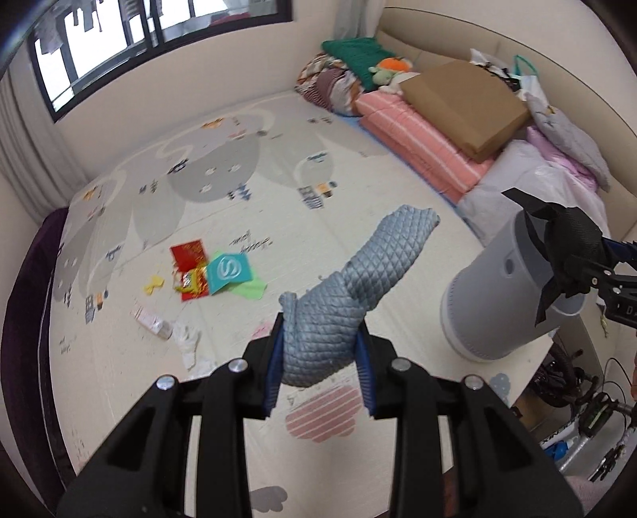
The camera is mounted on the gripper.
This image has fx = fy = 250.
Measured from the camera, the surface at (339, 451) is 15 in away.
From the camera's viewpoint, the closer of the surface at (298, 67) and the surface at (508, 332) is the surface at (508, 332).
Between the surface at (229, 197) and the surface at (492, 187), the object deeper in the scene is the surface at (229, 197).
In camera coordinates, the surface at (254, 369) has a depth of 3 in.
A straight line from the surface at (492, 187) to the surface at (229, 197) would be 31 in long.
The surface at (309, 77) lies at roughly 42 in from the camera.
